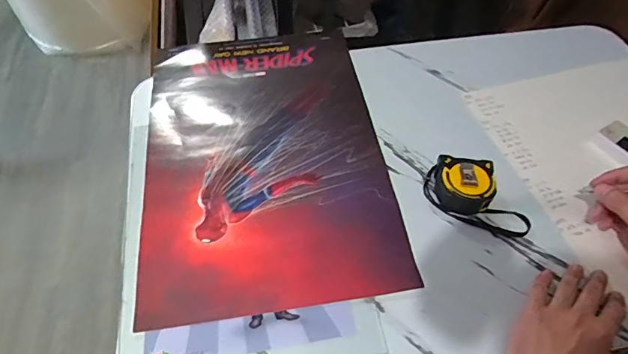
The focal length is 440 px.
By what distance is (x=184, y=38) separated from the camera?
1.279 m

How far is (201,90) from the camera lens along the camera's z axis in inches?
25.55

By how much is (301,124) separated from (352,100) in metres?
0.090

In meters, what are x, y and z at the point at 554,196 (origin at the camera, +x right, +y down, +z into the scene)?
(0.301, 0.025, 0.552)

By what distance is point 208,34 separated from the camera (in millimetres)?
1028

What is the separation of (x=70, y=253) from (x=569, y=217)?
1256 mm

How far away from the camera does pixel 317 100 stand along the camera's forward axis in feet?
2.056

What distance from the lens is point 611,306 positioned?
439mm

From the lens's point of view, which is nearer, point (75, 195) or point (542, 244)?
point (542, 244)

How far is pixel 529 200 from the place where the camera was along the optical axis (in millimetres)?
546

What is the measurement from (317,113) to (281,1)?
33.5 cm

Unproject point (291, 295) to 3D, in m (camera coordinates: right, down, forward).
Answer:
(-0.024, 0.125, 0.470)

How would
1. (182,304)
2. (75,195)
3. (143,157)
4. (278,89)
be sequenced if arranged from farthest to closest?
(75,195) → (278,89) → (143,157) → (182,304)

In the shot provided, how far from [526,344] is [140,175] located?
0.474 m

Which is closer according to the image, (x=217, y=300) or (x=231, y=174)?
(x=217, y=300)

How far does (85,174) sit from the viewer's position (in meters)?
1.412

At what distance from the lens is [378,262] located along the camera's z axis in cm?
49.6

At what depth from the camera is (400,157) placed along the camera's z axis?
58.5 cm

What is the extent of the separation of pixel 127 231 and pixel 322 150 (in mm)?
258

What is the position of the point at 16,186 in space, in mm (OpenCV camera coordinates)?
(-933, 29, 1386)

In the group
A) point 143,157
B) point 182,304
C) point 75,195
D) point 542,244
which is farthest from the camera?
point 75,195

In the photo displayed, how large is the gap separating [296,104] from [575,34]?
522 mm

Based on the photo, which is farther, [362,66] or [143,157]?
[362,66]
